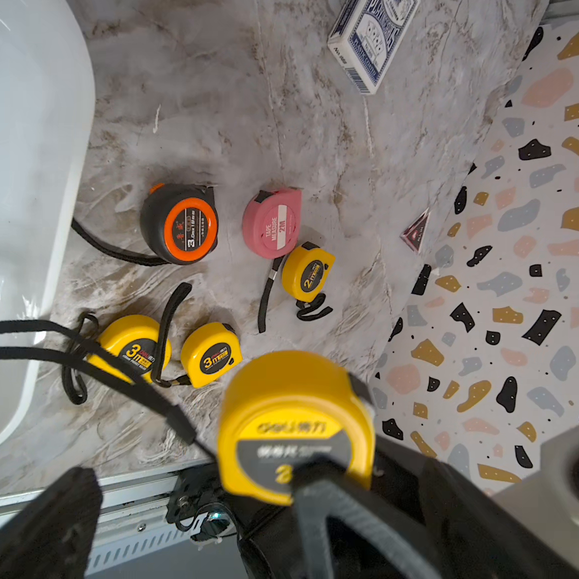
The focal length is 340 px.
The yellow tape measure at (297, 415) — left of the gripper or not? no
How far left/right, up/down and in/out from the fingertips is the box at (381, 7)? right: 105 mm, up: 163 mm and forward: 304 mm
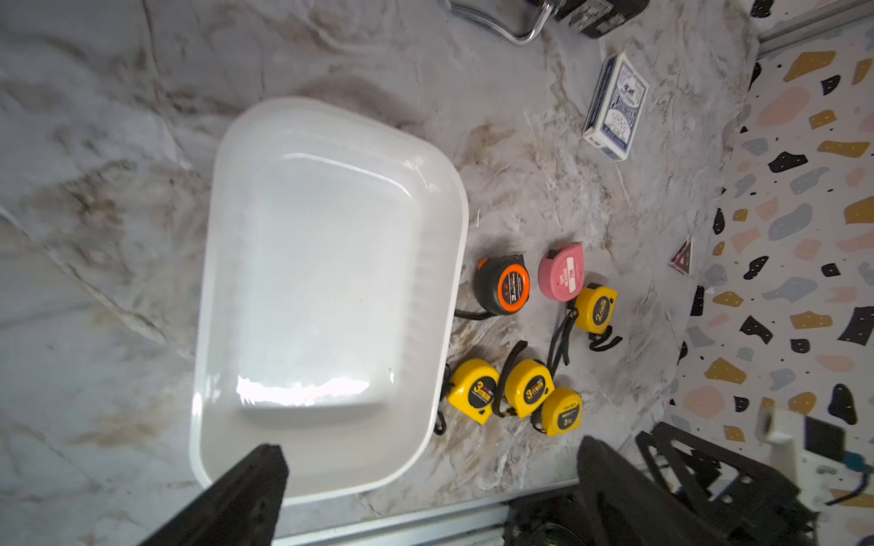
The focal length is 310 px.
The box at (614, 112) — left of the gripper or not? no
